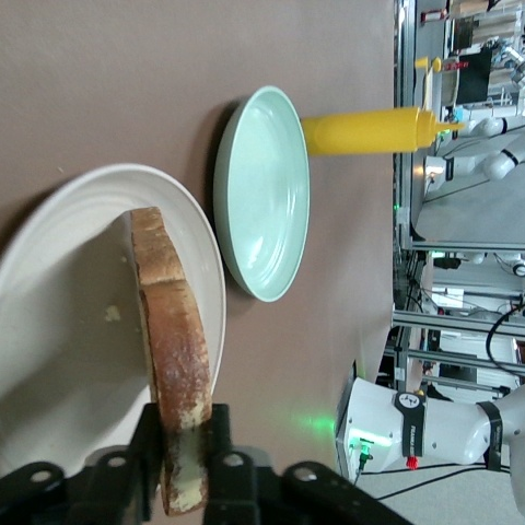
> sideways + vertical offset from gripper axis to the mint-green plate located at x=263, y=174
(in m) Number only. Count right and down as positive.
(0.063, -0.133)
> Please estimate how far the mint-green plate lies ahead of the gripper tips along its pointing axis. (in m) Number only.
0.282
